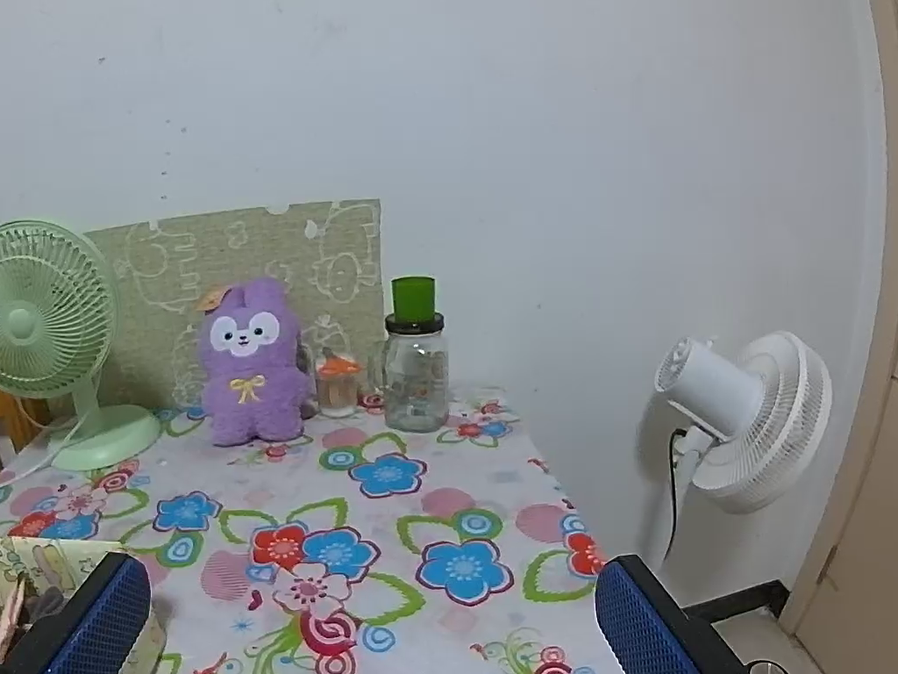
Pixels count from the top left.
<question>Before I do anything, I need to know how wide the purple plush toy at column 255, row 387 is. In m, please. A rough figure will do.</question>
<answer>Somewhere near 0.12 m.</answer>
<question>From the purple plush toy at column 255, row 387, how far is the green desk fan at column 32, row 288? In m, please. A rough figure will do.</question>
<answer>Somewhere around 0.30 m.</answer>
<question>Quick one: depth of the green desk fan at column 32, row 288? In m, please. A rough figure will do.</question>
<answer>Roughly 0.50 m.</answer>
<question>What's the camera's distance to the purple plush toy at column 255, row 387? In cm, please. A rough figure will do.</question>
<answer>About 66 cm from the camera.</answer>
